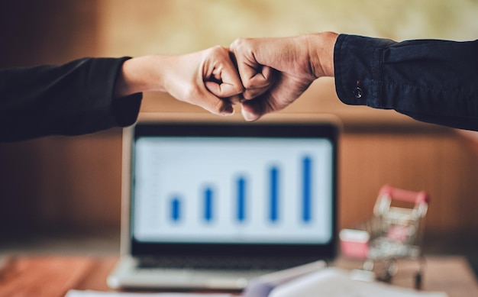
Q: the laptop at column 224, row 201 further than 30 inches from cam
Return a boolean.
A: True
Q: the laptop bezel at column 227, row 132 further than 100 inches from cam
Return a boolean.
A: False
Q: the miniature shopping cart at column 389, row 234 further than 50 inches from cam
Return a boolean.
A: True
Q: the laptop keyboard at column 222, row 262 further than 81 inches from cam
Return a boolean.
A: False
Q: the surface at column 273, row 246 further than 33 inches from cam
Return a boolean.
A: True
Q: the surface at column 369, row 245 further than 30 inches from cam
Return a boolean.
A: True
